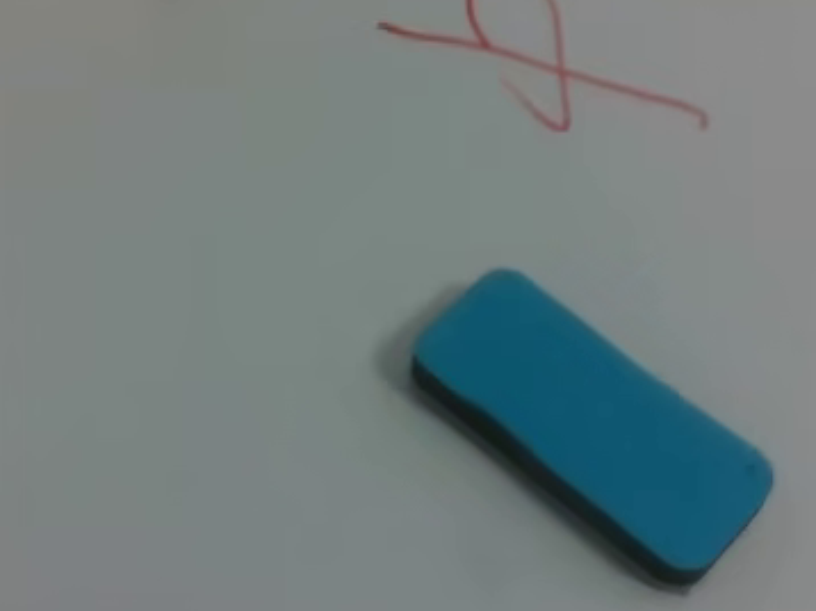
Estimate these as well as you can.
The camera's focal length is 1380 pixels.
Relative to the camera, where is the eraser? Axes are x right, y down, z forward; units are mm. (61, 28, 406)
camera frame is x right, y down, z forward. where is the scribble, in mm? (53, -101, 483)
